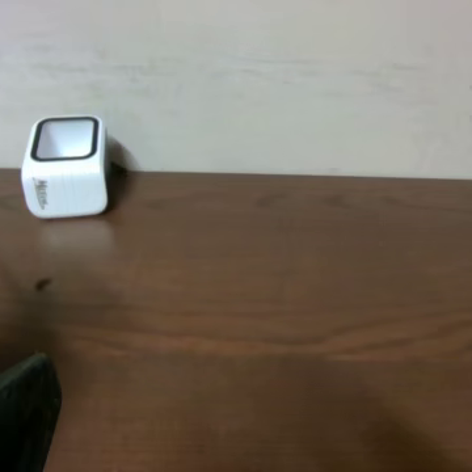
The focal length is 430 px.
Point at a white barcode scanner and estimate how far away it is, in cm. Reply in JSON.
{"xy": [64, 164], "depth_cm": 46.7}
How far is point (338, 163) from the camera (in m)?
0.605
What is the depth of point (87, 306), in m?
0.362
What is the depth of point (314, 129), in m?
0.580
